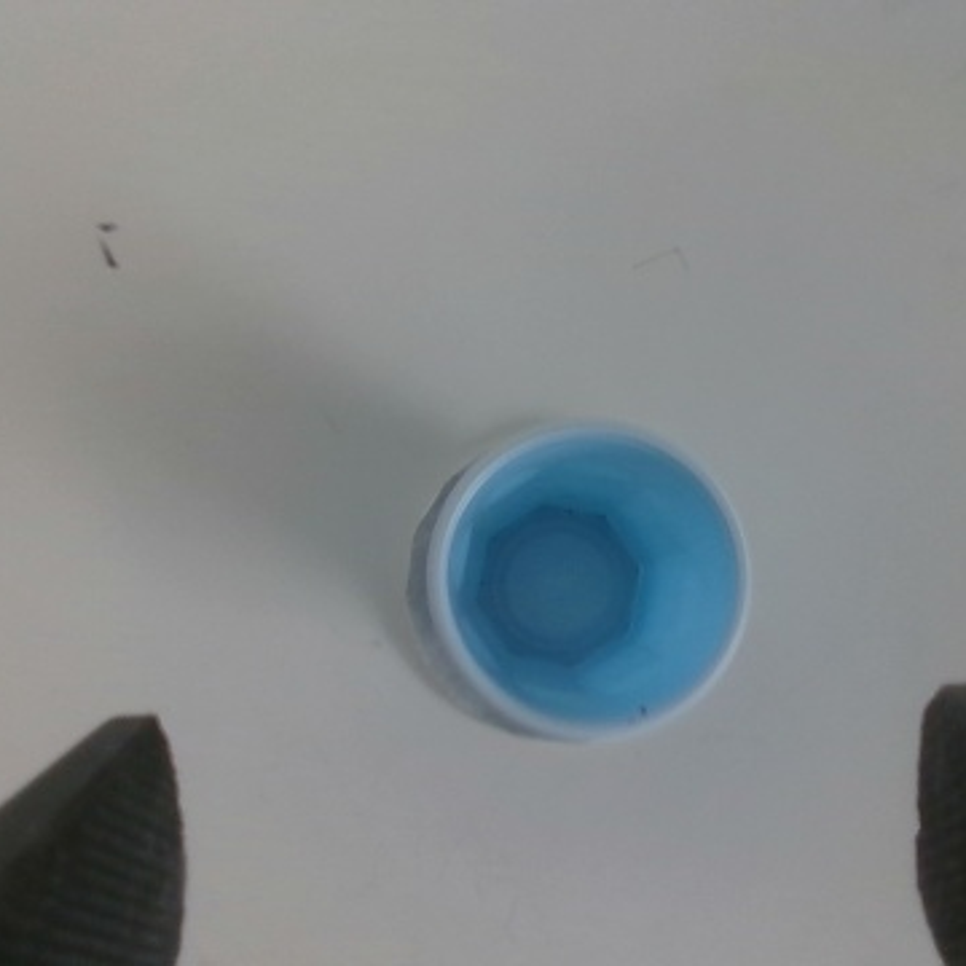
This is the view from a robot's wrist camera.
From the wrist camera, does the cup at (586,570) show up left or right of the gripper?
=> Right
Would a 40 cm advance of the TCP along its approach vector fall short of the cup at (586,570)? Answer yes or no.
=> No
